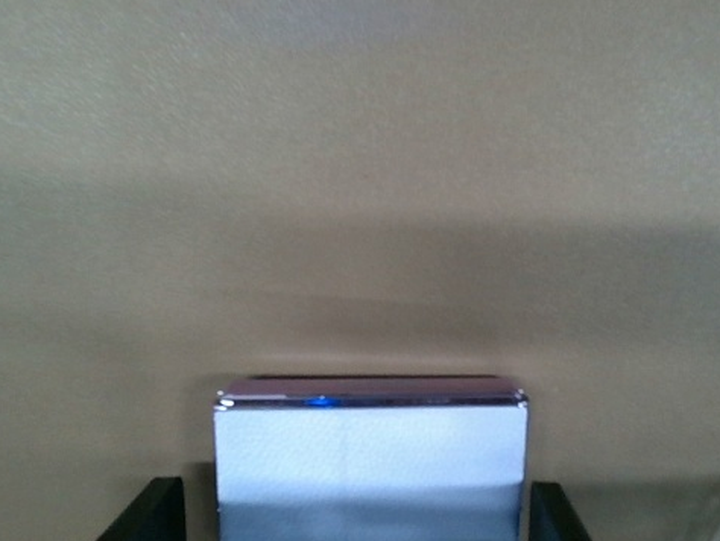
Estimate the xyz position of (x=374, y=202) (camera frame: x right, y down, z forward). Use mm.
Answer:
(4, -17, 145)

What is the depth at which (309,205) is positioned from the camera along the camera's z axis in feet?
0.478

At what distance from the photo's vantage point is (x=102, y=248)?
0.148 m

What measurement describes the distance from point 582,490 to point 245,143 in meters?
0.128

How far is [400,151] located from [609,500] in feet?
0.367

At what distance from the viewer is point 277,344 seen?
15.2 cm

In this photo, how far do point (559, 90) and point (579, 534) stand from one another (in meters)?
0.101

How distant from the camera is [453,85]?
0.140 m

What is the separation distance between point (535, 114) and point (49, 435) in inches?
5.84

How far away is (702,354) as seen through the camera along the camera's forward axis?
15.0 centimetres

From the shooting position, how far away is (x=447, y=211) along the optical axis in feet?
0.477

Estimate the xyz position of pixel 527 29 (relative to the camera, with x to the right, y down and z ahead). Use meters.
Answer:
(0.040, -0.057, 0.138)

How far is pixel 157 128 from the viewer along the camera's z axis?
0.471 feet

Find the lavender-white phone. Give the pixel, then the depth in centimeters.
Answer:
[368, 502], 14.4 centimeters

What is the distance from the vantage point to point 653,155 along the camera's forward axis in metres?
0.142
